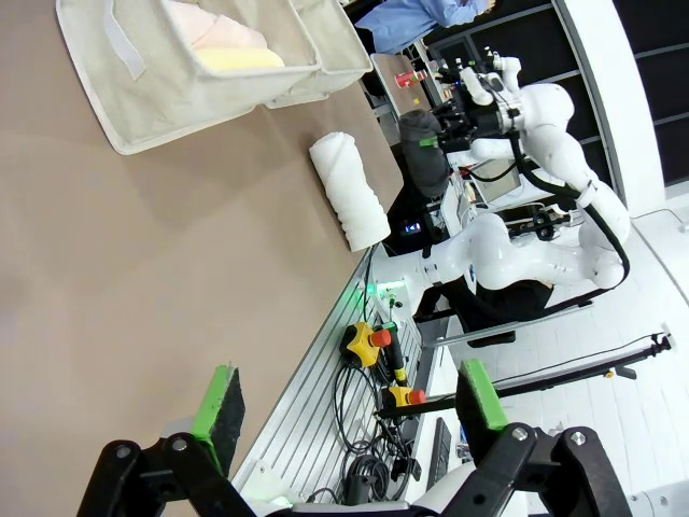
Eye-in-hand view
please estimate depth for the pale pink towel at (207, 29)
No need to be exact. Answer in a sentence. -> I'd say 39 cm.
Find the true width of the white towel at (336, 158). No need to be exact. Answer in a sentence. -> It's about 7 cm across.
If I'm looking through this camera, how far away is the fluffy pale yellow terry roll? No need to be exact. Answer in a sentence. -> The fluffy pale yellow terry roll sits about 42 cm away.
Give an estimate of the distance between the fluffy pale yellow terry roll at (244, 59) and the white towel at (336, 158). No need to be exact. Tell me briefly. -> Just about 26 cm.
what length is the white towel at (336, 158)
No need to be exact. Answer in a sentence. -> It's 21 cm long.
